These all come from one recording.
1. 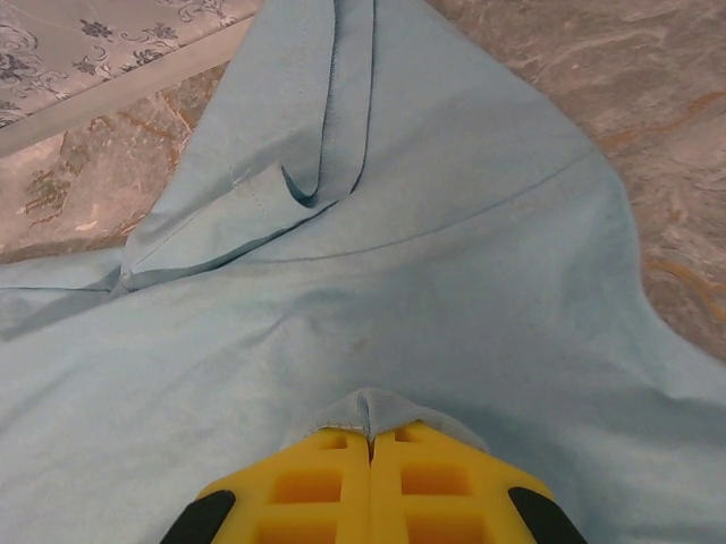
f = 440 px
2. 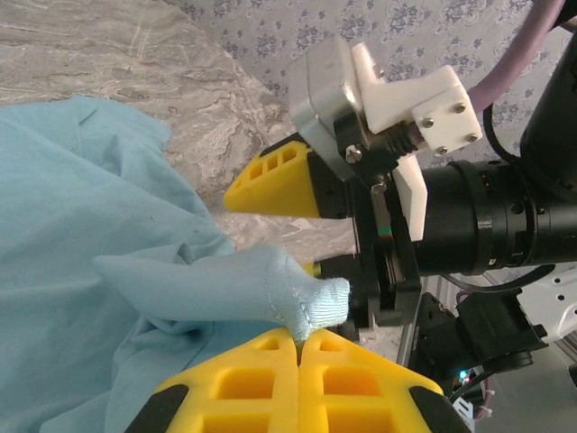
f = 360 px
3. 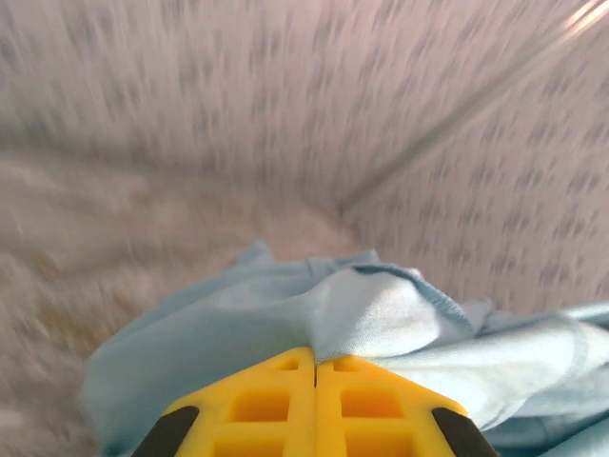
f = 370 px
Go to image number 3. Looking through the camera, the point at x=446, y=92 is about 71 cm away.
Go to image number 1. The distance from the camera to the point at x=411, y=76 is 19 cm.
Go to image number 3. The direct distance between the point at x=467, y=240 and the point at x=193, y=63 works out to 62 cm.
